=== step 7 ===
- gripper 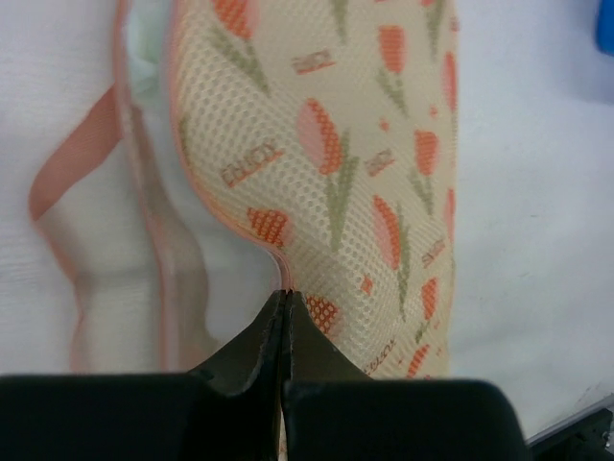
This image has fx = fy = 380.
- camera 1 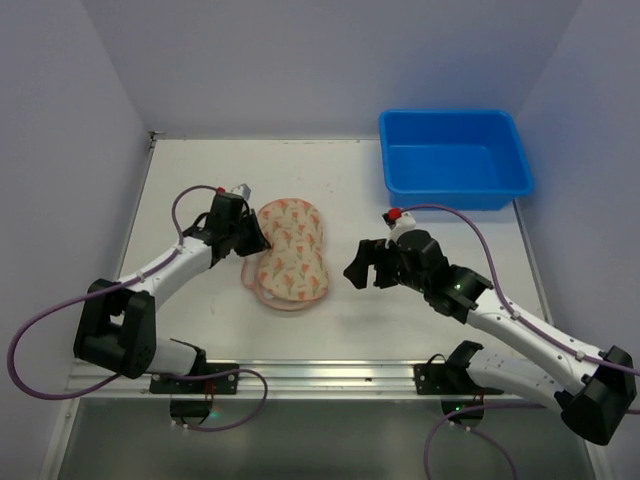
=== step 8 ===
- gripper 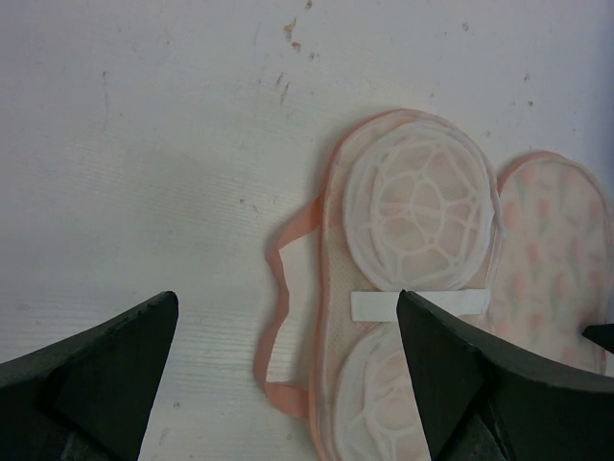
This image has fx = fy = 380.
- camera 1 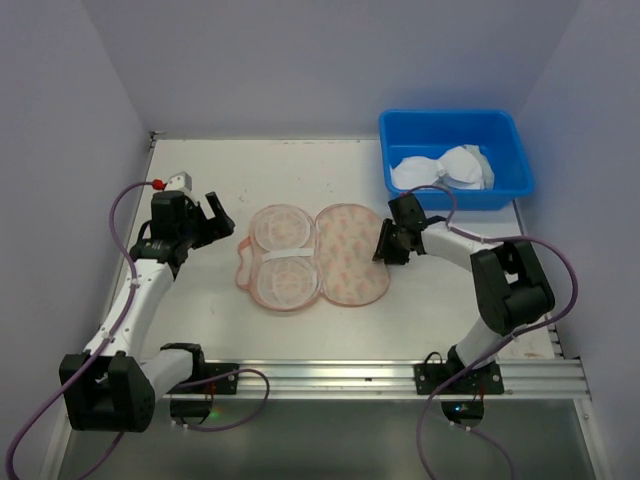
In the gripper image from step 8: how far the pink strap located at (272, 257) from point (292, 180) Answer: ~63 mm.
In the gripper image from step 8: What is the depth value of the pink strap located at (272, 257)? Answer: ~290 mm.
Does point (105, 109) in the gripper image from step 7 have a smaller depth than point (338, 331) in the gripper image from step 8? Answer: Yes.
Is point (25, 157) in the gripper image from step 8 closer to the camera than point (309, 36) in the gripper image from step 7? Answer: No.
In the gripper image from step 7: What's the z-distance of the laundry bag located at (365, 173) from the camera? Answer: ~173 mm.
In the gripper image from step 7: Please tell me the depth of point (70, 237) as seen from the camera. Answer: ~168 mm.
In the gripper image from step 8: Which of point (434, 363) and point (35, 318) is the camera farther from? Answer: Point (35, 318).
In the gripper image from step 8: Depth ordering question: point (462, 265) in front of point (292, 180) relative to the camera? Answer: No.
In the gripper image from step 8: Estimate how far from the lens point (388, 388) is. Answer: ~327 mm.
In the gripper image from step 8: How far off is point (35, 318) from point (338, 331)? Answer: ~212 mm.
